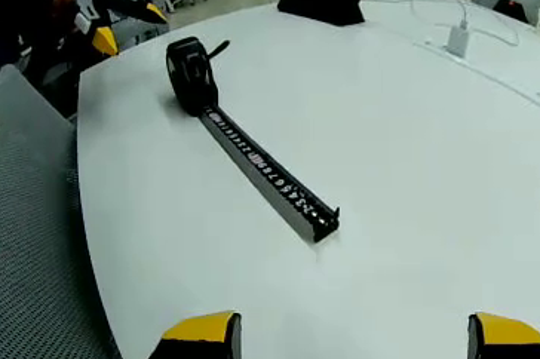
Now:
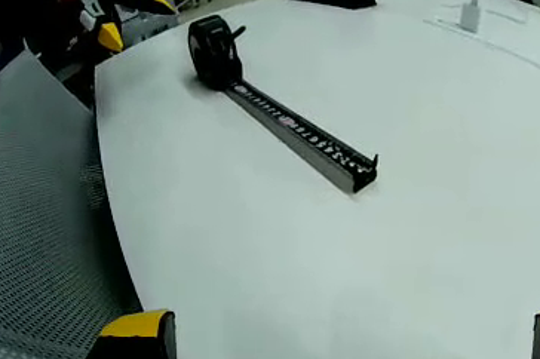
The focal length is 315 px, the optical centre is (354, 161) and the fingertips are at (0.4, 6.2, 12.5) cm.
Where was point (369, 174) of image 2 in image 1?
[329, 225]
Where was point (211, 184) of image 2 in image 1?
[179, 222]
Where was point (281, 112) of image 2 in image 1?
[250, 147]
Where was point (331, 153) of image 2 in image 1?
[295, 199]
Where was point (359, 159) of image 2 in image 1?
[322, 209]
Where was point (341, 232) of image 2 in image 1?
[300, 283]
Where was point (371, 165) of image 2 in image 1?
[333, 216]
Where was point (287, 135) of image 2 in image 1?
[254, 175]
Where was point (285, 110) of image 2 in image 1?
[255, 146]
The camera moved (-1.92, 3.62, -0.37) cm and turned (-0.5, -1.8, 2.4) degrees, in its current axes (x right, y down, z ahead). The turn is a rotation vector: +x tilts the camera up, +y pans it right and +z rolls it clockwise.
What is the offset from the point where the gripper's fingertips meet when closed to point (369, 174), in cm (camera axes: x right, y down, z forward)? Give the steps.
Same point in image 1: (329, 225)
Lens distortion: small
With the camera's turn undone = (329, 225) rotated by (0.5, 1.8, -2.4) degrees = (342, 223)
Parallax in y = 223 − 174 = 49 px
Pixels from centre = 223 − 161 = 62 px
Depth = (focal length × move down − pixels from centre × move ahead) ÷ parallax = (315 × 3.62 − 62 × (-0.37)) ÷ 49 = (1140.3 − (-22.94)) ÷ 49 = 1163.24 ÷ 49 = 23.7 cm
Right of the camera = (x − centre x) × depth ÷ focal length = (369 − 354) × 23.7 ÷ 315 = 1.1 cm
Down from the camera = (y − centre y) × depth ÷ focal length = (174 − 161) × 23.7 ÷ 315 = 1.0 cm
Offset = (right, down, depth) − fingertips = (1.1, 1.0, 23.7) − (0.4, 6.2, 12.5) = (0.7, -5.2, 11.2) cm
Would the fingertips close on that exact spot? no
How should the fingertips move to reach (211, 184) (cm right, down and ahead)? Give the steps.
Same point in image 1: (179, 222)
Lens distortion: too large to triangulate
Depth ≈ 24.1 cm
Right of the camera ≈ -11.8 cm
Down from the camera ≈ 1.9 cm
Offset = (right, down, depth) − fingertips = (-11.8, 1.9, 24.1) − (0.4, 6.2, 12.5) = (-12.2, -4.3, 11.6) cm
Would the fingertips close on that exact spot? no
